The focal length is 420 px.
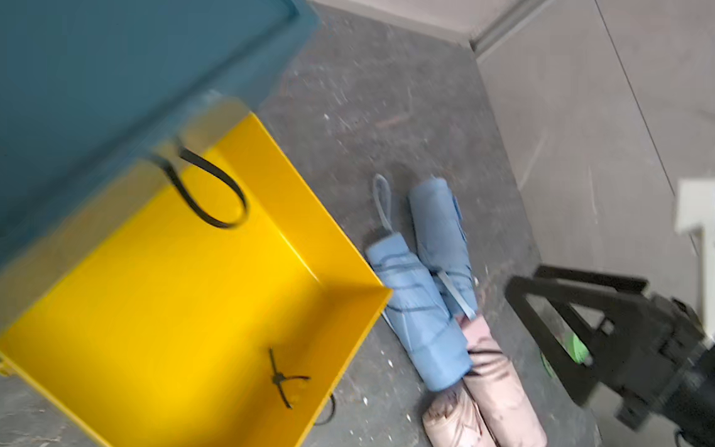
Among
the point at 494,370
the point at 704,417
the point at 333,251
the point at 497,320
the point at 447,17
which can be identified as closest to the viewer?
the point at 704,417

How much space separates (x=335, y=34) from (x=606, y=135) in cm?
45.8

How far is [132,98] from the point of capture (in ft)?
0.487

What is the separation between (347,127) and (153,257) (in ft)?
1.027

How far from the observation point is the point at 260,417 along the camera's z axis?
28.2 centimetres

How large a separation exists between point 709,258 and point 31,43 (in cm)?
32.7

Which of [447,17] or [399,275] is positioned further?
[447,17]

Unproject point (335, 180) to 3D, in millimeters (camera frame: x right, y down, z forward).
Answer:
(-26, -46, 495)

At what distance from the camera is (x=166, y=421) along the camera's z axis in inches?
10.02

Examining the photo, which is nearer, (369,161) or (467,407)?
(467,407)

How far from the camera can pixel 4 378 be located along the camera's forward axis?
265mm

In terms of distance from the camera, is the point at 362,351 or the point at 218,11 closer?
the point at 218,11

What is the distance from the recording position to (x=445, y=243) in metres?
0.498

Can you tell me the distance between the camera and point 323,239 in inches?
12.69

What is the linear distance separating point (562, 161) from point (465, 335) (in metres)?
0.405

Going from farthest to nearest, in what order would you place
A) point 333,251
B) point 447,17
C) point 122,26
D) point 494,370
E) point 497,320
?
point 447,17 > point 497,320 > point 494,370 > point 333,251 > point 122,26

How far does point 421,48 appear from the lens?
2.272ft

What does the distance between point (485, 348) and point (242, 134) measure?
0.376m

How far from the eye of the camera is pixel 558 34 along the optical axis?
743 mm

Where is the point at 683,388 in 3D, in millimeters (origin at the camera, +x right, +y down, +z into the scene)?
(179, 85, 231)

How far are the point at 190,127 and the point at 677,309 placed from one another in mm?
263

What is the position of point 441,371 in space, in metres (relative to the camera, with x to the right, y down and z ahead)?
(0.089, 0.147, 0.440)

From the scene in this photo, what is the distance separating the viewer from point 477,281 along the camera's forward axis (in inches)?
23.18
